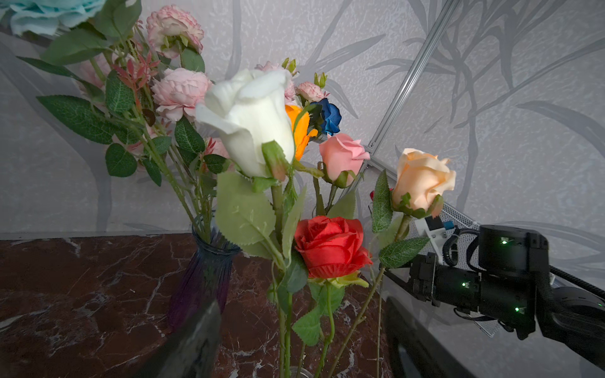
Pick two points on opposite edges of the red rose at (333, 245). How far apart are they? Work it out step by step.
Actual size: about 6.2 cm
Opposite edges: (301, 254), (362, 237)
Size in the image = sqrt((362 - 301)^2 + (254 - 237)^2) = 63 px
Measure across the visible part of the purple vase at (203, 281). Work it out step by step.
Actual size: about 8.2 cm
Opposite edges: (184, 275), (228, 289)
Size in the image = sqrt((228 - 184)^2 + (289 - 275)^2) = 46 px
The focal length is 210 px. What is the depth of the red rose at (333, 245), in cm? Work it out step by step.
Depth = focal length * actual size / size in the image = 210 * 6.2 / 63 = 20.7 cm
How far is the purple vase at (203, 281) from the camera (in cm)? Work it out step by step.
Depth = focal length * actual size / size in the image = 210 * 8.2 / 46 = 37.4 cm
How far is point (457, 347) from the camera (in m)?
0.631
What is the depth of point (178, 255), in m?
0.547
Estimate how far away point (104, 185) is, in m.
0.487
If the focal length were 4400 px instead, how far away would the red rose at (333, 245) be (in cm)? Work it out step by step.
Depth = focal length * actual size / size in the image = 4400 * 6.2 / 63 = 433.0 cm
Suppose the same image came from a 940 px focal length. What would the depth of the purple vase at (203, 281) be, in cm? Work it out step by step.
Depth = focal length * actual size / size in the image = 940 * 8.2 / 46 = 167.6 cm
